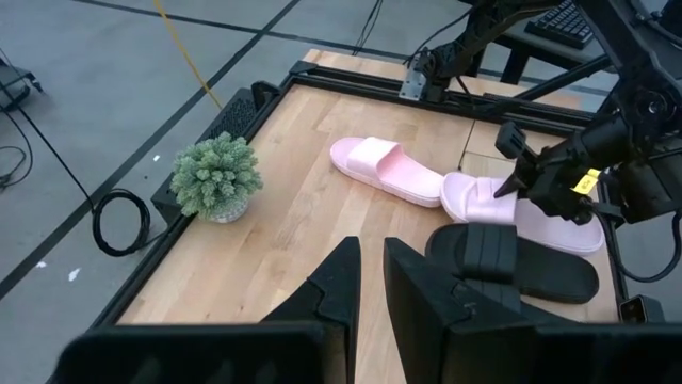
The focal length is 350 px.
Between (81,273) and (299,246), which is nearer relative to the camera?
(299,246)

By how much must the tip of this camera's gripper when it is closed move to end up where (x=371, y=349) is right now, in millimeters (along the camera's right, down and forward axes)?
(29, 202, 385)

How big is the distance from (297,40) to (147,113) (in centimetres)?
130.7

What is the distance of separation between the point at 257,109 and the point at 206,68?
1.97m

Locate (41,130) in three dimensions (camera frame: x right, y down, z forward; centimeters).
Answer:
(-185.5, -39.6, 208.9)

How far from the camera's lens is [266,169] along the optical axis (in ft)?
2.35

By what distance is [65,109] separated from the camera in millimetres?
2227

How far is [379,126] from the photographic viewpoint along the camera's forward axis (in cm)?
81.2

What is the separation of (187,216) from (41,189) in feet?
5.78

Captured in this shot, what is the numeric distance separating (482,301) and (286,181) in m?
0.65

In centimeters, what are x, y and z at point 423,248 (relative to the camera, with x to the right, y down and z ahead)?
(13.9, 9.2, 60.3)

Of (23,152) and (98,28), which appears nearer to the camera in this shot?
(23,152)

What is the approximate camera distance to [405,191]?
64.9cm

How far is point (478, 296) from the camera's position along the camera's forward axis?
0.07 meters

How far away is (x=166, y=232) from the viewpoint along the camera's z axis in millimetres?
601

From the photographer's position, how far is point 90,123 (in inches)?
84.20

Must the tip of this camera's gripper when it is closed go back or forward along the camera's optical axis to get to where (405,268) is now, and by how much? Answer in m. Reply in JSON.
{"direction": "back", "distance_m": 0.027}

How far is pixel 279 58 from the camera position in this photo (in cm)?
264.6

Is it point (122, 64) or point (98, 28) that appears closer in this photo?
point (122, 64)

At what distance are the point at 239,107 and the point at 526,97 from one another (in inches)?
37.77

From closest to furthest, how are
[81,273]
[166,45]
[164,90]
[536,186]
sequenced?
[536,186] → [81,273] → [164,90] → [166,45]

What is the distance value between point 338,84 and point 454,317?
886 millimetres

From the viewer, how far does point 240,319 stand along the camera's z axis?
1.704ft

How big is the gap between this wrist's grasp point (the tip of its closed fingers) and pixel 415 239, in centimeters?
52.1

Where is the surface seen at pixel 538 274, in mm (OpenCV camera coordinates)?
(282, 115, 496)

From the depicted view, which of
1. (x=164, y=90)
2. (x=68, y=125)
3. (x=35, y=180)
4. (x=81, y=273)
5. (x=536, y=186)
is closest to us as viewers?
(x=536, y=186)

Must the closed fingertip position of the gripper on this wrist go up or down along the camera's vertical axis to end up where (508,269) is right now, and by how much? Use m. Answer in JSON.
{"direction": "down", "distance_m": 0.081}
